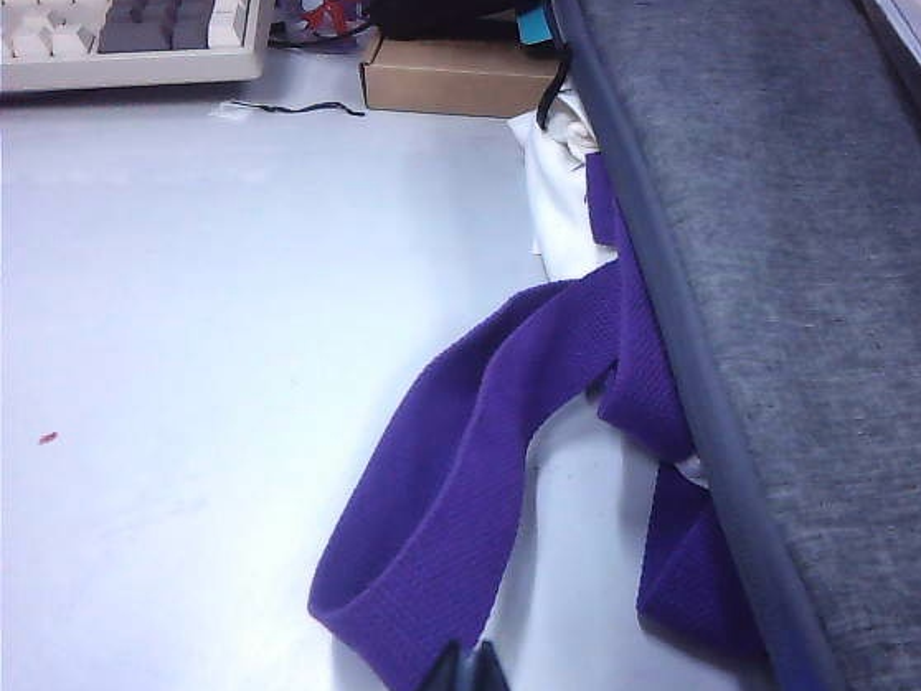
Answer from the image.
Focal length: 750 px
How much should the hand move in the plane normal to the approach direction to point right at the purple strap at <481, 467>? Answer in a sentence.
You'd move 1.0 cm to the left and 5.9 cm down.
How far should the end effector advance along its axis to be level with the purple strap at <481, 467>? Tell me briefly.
About 10.8 cm along the axis.
